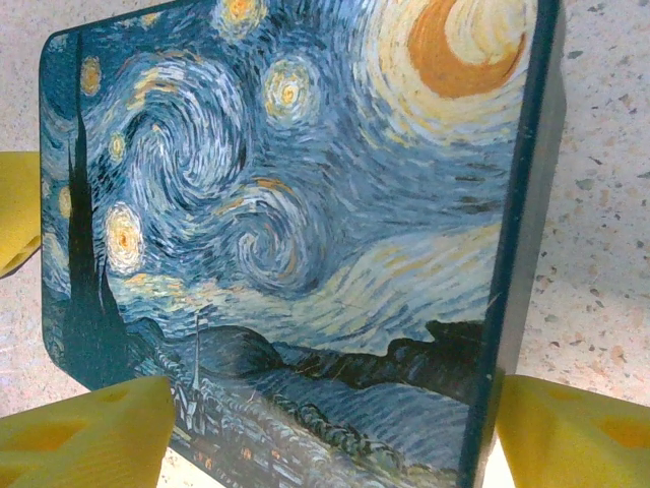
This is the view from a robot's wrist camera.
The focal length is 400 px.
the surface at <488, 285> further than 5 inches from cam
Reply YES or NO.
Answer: NO.
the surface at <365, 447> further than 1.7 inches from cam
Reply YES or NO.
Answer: YES.
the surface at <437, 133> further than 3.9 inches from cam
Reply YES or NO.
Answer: NO.
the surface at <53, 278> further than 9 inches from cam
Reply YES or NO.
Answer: NO.
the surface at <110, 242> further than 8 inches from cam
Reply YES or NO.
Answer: NO.
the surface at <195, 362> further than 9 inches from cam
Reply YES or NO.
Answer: NO.
